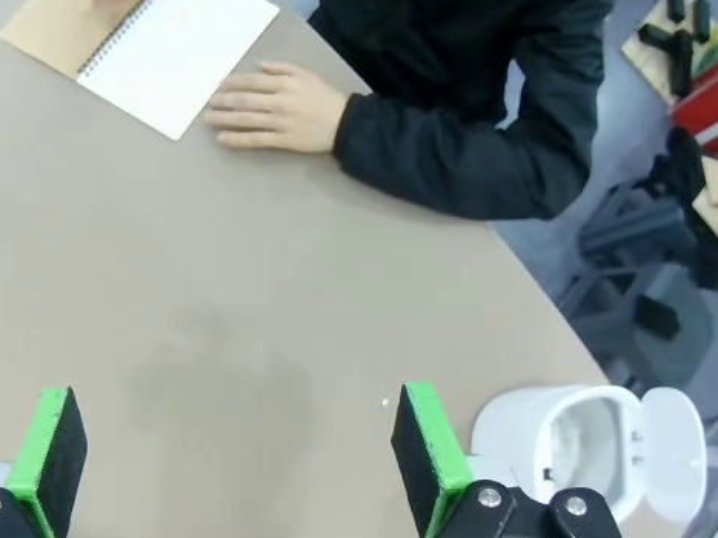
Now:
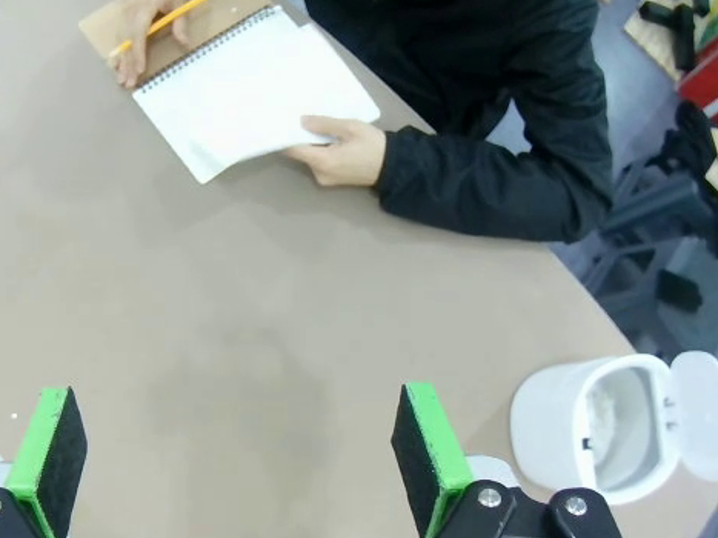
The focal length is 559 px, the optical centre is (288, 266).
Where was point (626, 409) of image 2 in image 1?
[592, 439]
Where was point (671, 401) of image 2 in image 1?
[638, 436]
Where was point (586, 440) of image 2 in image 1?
[547, 470]
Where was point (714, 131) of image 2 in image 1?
[704, 159]
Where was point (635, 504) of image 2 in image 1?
hidden
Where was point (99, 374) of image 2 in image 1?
[55, 365]
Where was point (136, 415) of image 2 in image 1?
[90, 410]
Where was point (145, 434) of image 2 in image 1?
[98, 430]
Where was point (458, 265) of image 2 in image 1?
[431, 279]
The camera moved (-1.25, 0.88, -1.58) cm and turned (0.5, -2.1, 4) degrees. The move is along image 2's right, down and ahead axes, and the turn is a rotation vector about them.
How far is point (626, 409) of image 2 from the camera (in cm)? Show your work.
Same point in image 1: (592, 439)
Lens distortion: too large to triangulate
Estimated depth ~ 48.8 cm
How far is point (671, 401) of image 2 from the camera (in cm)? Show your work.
Same point in image 1: (638, 436)
Lens distortion: too large to triangulate
Estimated depth ~ 43.0 cm
